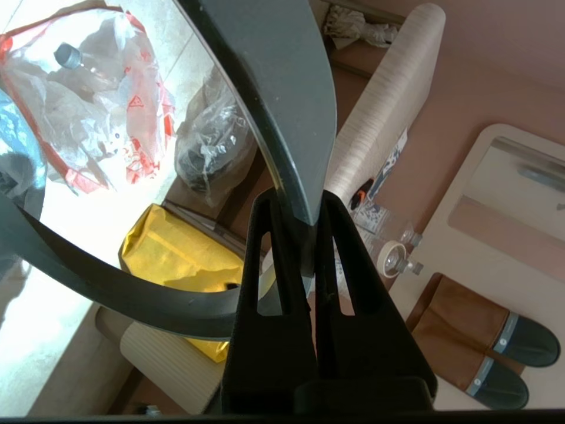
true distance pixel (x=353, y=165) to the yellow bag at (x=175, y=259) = 43 cm.
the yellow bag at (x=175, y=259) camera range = 83 cm.
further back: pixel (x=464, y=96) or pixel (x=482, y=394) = Pixel (x=464, y=96).
